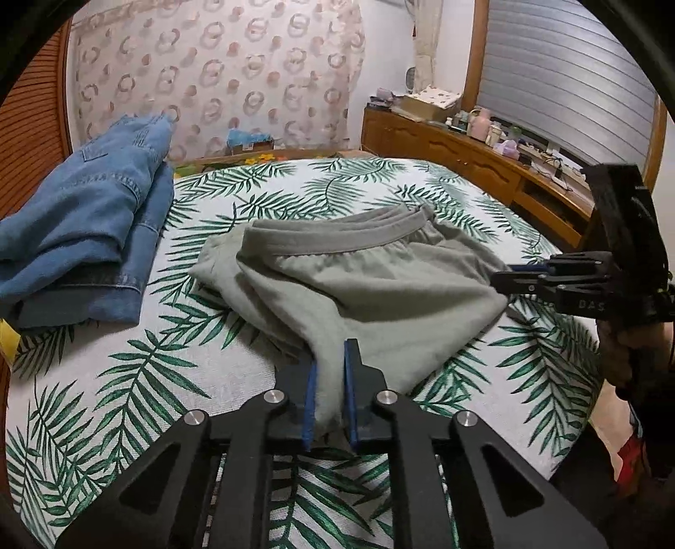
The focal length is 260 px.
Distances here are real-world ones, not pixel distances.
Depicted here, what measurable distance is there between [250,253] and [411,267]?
0.109 meters

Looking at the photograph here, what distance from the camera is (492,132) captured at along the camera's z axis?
47.35 inches

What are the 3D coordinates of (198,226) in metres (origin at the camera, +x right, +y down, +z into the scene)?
(-0.129, -0.055, 0.227)

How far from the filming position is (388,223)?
0.618ft

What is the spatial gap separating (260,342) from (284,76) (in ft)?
6.850

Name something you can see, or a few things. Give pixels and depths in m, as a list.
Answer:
- palm-leaf bedspread [139, 380]: 0.112 m
- cluttered wooden sideboard [464, 152]: 1.240 m

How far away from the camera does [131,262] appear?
0.489 ft

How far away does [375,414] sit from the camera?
0.073 metres

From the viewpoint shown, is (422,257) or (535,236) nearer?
(422,257)

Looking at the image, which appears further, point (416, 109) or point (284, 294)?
point (416, 109)

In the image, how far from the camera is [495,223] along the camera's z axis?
1.022ft

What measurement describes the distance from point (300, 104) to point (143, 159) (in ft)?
6.456

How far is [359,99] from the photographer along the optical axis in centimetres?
181.8

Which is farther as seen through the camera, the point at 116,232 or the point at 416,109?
the point at 416,109

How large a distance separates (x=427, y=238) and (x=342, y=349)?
14.2 cm

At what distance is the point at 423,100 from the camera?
4.787 feet

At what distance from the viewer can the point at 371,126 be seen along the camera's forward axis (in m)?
1.905

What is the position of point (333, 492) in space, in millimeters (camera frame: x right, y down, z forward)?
(1, 92, 88)
